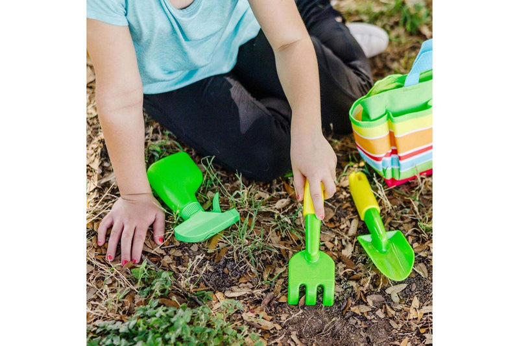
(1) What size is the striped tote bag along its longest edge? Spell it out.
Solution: Twenty-four centimetres
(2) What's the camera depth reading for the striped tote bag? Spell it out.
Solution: One hundred fifteen centimetres
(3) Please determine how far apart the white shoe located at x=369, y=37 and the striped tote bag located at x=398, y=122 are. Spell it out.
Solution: Thirty-five centimetres
